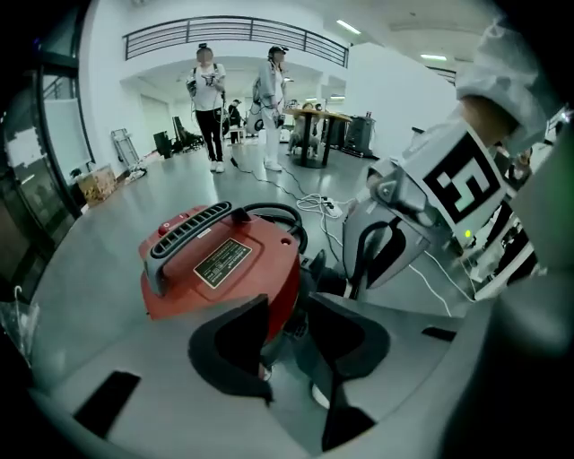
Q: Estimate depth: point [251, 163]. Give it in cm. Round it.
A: 193
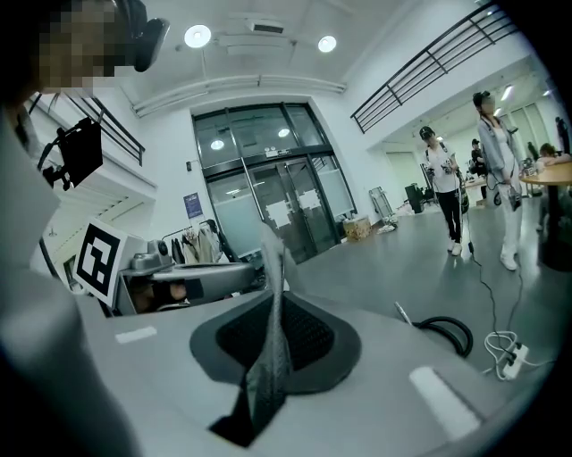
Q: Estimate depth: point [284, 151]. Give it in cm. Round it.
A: 307
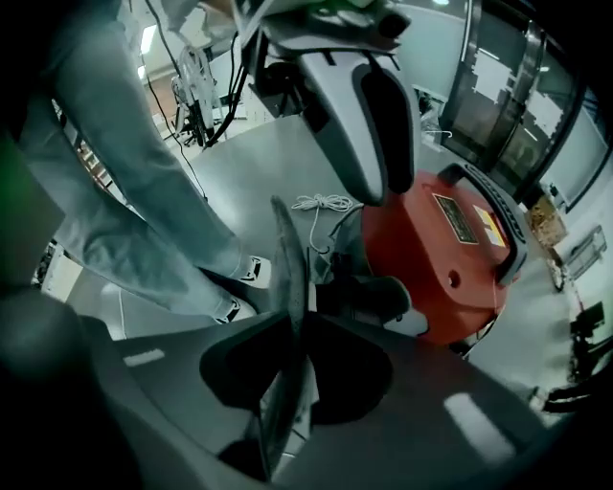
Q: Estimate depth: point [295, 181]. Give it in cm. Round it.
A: 86
